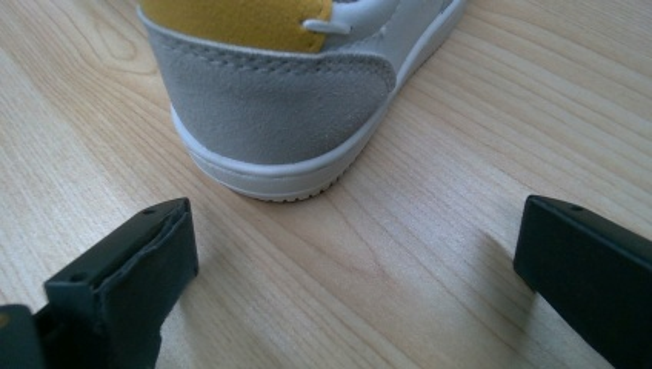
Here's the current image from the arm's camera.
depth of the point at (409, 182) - 0.111 metres.
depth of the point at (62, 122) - 0.121 metres.
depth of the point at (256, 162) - 0.086 metres.
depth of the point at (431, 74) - 0.132 metres.
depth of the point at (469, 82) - 0.130 metres.
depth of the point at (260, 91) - 0.069 metres.
